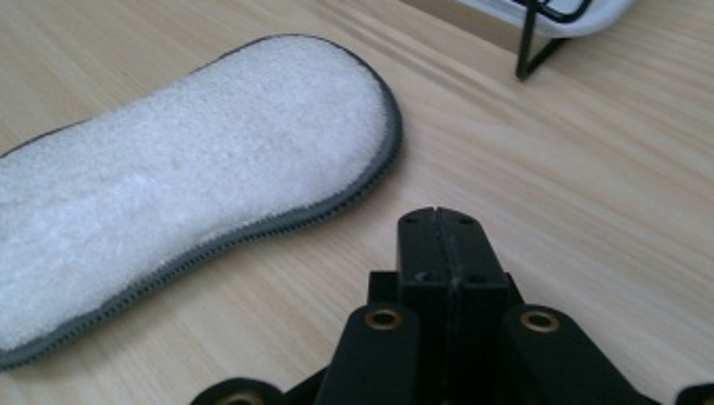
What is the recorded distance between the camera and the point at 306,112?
0.544 ft

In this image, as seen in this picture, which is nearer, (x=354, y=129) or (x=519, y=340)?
(x=519, y=340)

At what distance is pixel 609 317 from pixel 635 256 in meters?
0.023

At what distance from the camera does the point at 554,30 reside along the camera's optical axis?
15.7cm

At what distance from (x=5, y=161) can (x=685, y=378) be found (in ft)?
0.785

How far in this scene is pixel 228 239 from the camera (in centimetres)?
15.2

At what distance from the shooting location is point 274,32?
221 mm

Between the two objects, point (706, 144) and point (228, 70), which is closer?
point (706, 144)

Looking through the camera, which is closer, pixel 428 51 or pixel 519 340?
pixel 519 340

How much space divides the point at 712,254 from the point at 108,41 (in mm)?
274

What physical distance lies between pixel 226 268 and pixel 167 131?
2.13 inches

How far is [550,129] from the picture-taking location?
0.167 m

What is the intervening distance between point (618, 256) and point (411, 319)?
101 mm

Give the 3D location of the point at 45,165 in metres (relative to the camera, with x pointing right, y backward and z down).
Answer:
(-0.111, -0.171, -0.013)

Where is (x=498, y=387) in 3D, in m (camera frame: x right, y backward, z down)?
(0.024, -0.074, 0.031)

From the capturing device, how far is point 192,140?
165mm

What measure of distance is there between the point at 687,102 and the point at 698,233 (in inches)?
2.20

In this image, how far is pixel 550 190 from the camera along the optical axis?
0.505ft

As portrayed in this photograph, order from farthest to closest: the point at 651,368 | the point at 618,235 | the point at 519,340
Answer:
the point at 618,235, the point at 651,368, the point at 519,340

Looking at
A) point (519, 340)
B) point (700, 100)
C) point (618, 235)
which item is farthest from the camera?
point (700, 100)

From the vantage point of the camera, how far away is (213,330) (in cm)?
14.9

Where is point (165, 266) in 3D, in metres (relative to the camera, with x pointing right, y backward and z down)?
(-0.061, -0.150, 0.021)

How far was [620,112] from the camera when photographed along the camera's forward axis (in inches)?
6.53
